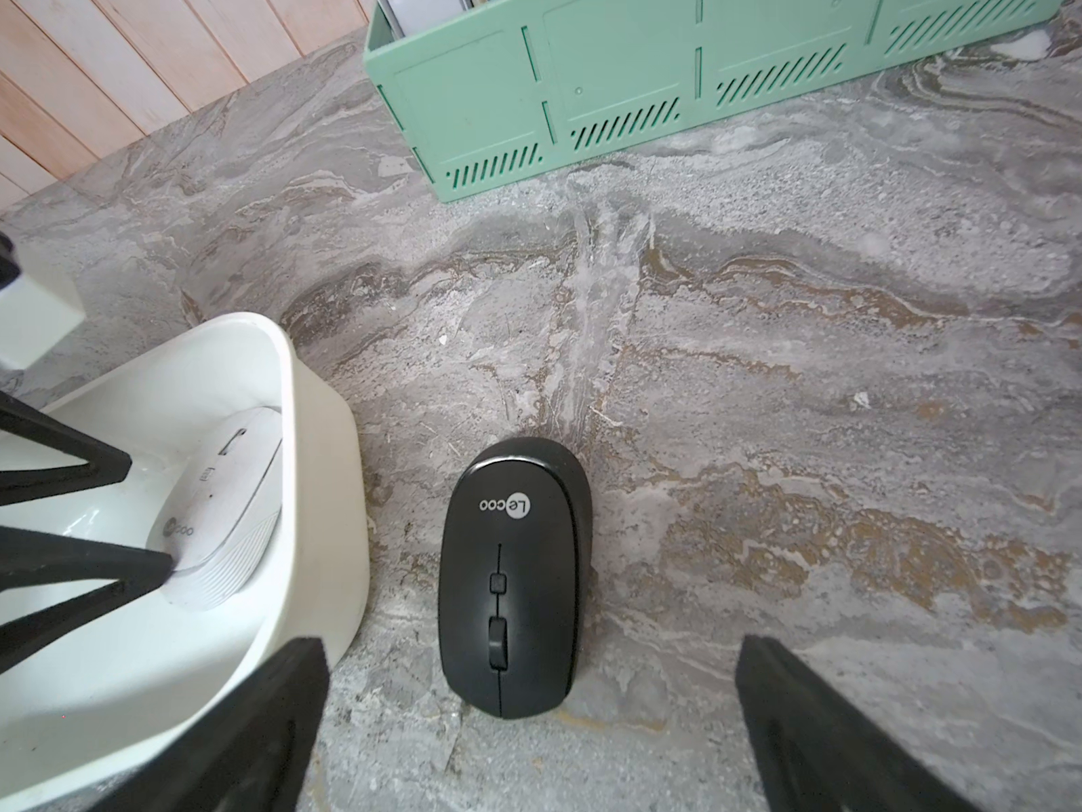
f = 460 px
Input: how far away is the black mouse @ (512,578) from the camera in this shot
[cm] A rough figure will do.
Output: It's about 17 cm away.
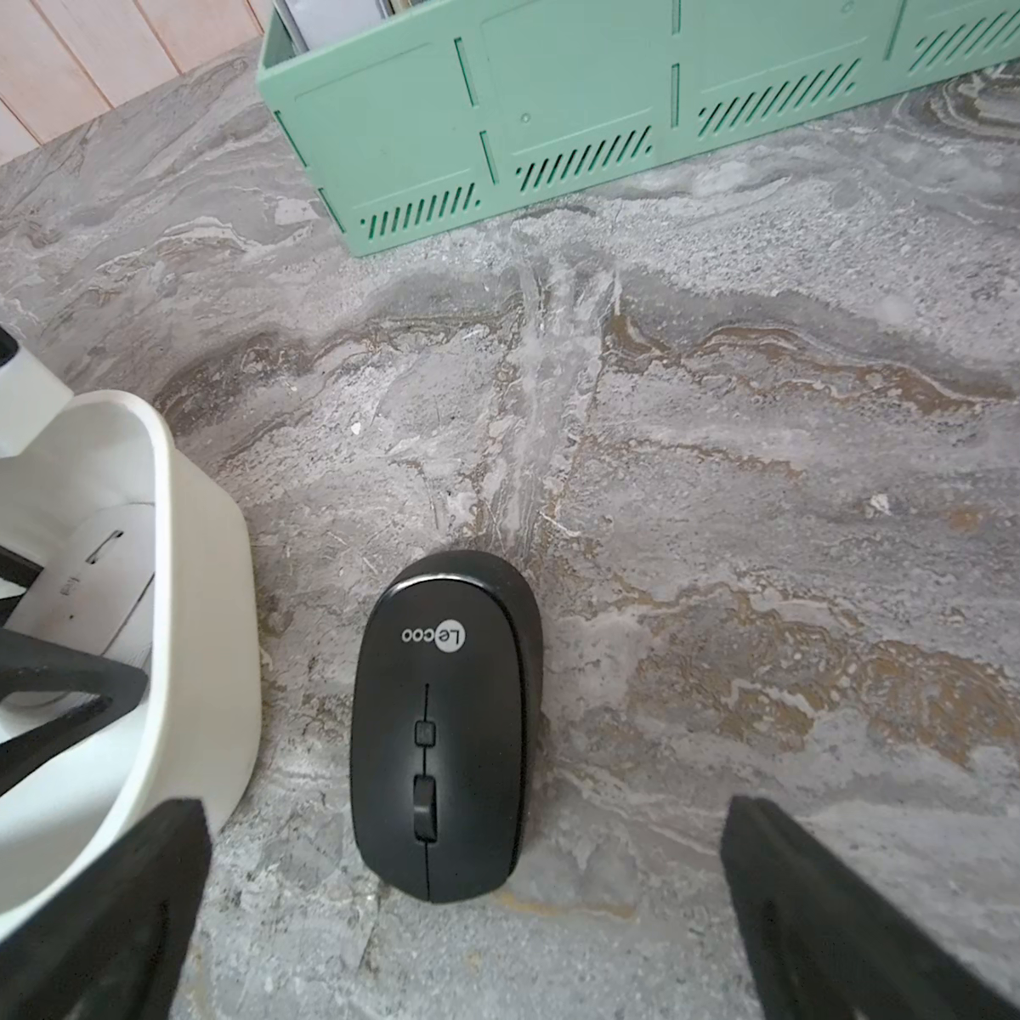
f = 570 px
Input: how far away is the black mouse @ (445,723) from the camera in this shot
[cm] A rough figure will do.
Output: It's about 17 cm away.
